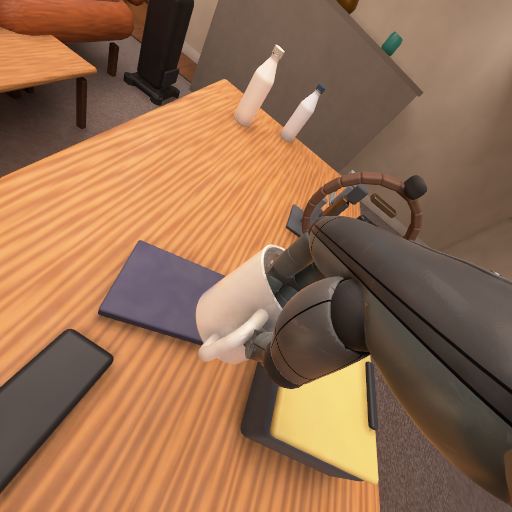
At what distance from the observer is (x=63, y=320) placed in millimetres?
305

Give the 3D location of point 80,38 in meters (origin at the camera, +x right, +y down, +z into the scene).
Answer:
(-0.997, -1.236, 1.354)

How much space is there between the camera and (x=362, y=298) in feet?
0.265

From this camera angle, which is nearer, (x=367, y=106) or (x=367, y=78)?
(x=367, y=78)

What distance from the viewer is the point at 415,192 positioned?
44.4cm

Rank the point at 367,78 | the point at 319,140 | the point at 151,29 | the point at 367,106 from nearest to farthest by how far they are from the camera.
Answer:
the point at 151,29
the point at 367,78
the point at 367,106
the point at 319,140

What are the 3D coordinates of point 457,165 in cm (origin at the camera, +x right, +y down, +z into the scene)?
(235.8, -105.9, 278.8)

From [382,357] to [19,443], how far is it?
1.113 ft

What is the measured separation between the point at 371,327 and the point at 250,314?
0.424ft

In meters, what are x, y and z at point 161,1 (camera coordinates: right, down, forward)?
(-0.629, -1.693, 1.585)

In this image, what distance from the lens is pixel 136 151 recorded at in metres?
0.520

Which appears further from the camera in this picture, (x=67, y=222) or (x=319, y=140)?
(x=319, y=140)

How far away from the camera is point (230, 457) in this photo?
1.064 feet

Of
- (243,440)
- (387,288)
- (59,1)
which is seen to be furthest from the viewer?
(59,1)

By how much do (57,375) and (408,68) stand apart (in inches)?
132.00

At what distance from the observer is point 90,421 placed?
0.271 m

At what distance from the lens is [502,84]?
2.251 meters

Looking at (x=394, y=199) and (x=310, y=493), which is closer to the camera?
(x=310, y=493)

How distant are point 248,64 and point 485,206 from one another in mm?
3275

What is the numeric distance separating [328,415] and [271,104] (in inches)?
103.08

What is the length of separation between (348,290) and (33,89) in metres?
2.129

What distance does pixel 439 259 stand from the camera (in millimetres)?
73

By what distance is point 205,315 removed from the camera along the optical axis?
0.224 metres
